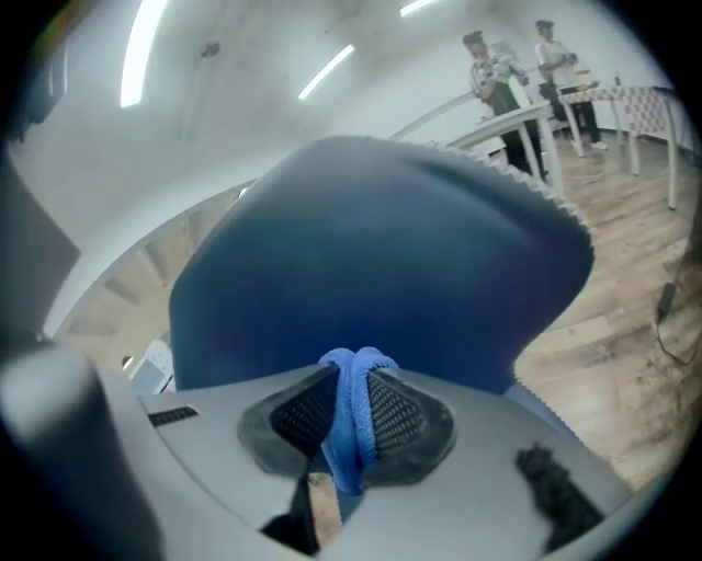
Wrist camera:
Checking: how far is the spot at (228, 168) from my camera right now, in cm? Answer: 196.6
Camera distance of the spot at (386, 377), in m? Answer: 0.080
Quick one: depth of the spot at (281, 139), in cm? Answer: 284.8
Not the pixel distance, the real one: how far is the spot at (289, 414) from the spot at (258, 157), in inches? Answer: 147.5
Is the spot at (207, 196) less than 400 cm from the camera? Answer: yes
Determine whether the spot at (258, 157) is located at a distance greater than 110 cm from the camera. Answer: yes
